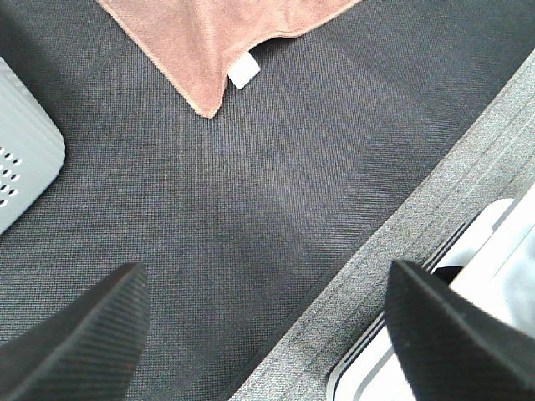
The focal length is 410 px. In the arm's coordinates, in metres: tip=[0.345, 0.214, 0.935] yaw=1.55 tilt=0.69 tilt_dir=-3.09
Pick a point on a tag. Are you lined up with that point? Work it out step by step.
Tag: pixel (243, 70)
Where the gripper would land, going straight down: (275, 309)
Gap right in the image ≈ -0.029 m
Gap up in the image ≈ 0.207 m
Image right, in the arm's axes = (cos(yaw), sin(yaw)) = (cos(1.55), sin(1.55)) = (0.021, 1.000)
Image up, in the arm's axes = (-sin(yaw), cos(yaw)) = (-1.000, 0.021)
Move = gap right · image right + gap up · image up = -0.029 · (0.021, 1.000) + 0.207 · (-1.000, 0.021) = (-0.208, -0.025) m
Target = tip + move = (0.345, 0.214) + (-0.208, -0.025) = (0.137, 0.189) m
Length of the move = √((-0.208)² + (-0.025)²) = 0.209 m
Lined up (within 0.02 m)? 0.209 ≥ 0.02, so no
